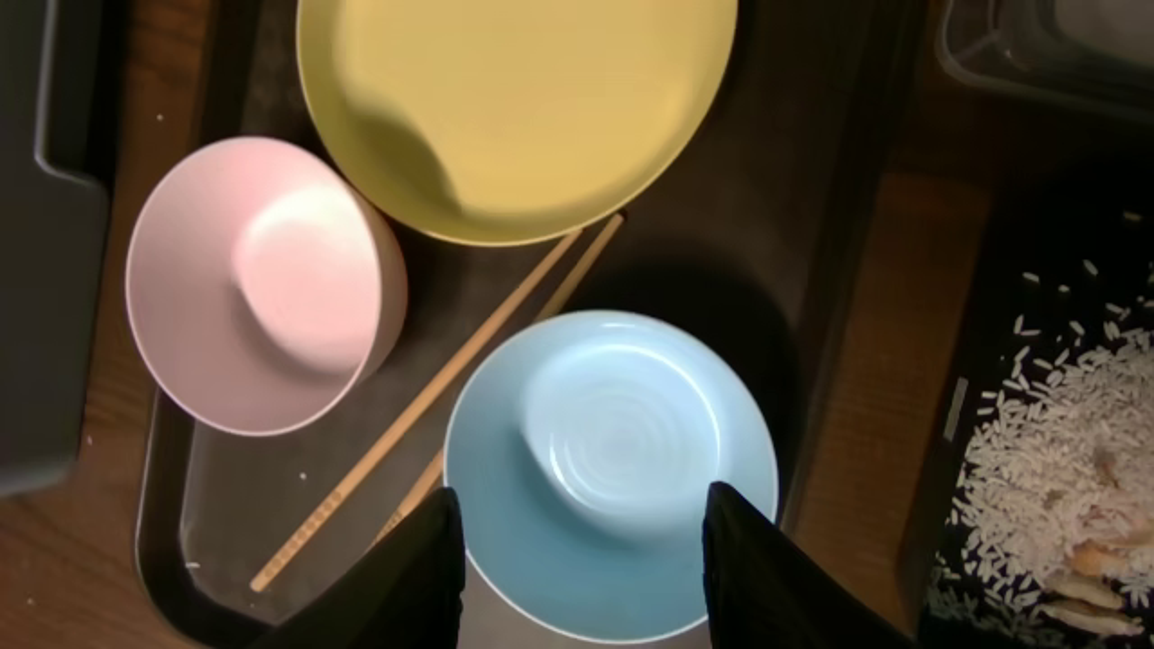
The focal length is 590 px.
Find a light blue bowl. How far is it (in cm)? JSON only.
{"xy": [606, 415], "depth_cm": 25.3}
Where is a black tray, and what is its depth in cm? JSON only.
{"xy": [727, 260], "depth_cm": 24.1}
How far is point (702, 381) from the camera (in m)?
0.234
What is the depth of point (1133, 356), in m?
0.211
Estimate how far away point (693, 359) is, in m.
0.216
